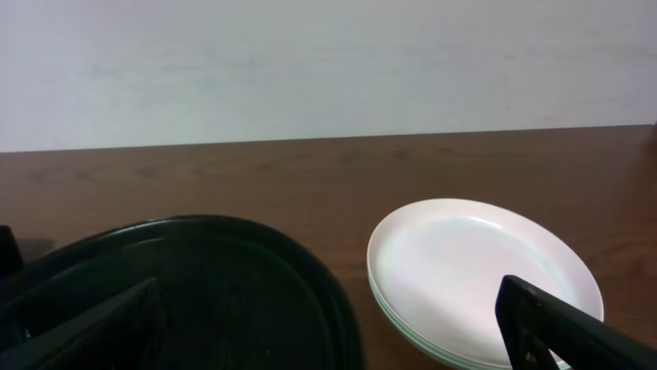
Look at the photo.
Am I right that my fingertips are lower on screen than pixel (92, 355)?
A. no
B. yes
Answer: A
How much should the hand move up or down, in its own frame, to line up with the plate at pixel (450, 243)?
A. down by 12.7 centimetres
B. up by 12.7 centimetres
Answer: A
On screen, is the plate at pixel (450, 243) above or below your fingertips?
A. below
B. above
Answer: B
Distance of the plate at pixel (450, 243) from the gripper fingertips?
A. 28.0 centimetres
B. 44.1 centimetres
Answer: A
